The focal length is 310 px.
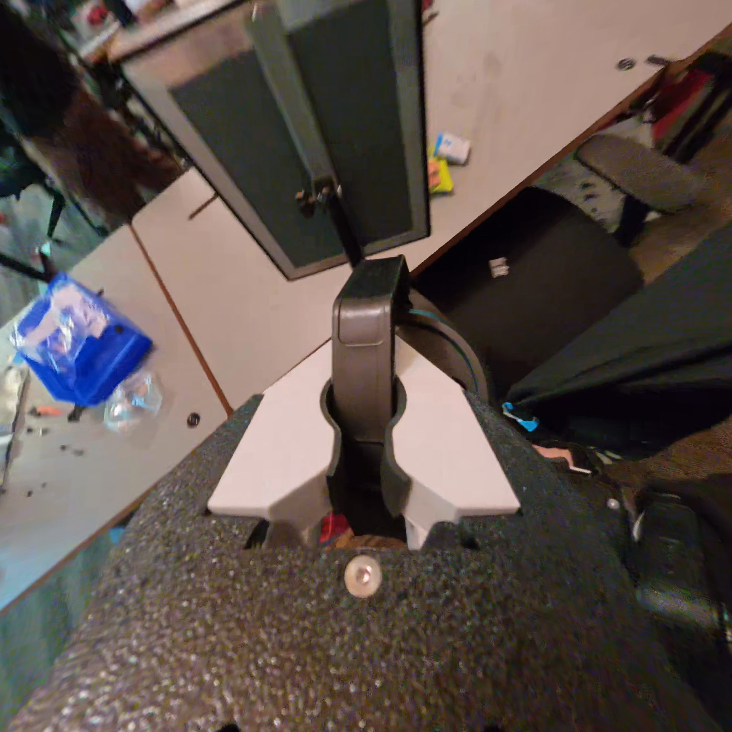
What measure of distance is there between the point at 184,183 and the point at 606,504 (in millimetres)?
1192

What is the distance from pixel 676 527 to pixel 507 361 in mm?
625

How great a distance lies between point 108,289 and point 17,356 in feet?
1.106

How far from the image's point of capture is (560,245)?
0.772 m

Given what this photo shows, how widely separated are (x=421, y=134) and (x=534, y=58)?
2.331 ft

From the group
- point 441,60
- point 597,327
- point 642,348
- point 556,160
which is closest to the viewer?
point 642,348

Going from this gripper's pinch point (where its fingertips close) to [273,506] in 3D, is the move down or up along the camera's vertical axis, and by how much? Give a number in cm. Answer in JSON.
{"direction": "down", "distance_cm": 4.4}

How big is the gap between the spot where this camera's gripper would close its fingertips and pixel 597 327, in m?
0.521

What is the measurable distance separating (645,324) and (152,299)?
102.9 centimetres

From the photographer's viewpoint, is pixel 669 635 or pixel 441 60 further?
pixel 441 60

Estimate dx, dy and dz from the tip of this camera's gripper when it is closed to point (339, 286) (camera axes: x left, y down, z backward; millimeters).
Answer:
(61, -167, -543)

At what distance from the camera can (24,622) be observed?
147.3cm

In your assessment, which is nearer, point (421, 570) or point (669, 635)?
point (421, 570)

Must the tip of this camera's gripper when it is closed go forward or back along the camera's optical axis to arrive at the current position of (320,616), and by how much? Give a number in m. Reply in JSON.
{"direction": "back", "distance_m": 0.107}

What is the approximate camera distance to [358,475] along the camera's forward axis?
0.330 feet

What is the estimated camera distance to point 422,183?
1.320 feet

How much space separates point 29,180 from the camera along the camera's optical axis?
1.810 meters

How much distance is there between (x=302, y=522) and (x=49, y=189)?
300.7 centimetres

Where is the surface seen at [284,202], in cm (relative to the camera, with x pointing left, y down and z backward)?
(10.2, -20.5, -38.5)

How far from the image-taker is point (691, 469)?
3.389ft

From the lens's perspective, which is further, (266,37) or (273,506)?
(266,37)

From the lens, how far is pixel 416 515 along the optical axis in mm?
71

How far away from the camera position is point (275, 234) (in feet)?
1.411

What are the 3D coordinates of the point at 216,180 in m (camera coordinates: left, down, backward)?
(0.168, -0.208, -0.345)

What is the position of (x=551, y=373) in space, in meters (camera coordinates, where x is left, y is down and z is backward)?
(-0.274, 0.010, -0.453)

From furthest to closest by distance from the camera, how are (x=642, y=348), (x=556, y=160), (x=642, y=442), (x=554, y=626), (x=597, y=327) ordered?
(x=556, y=160) → (x=597, y=327) → (x=642, y=442) → (x=642, y=348) → (x=554, y=626)

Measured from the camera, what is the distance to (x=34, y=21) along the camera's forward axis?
4.021ft
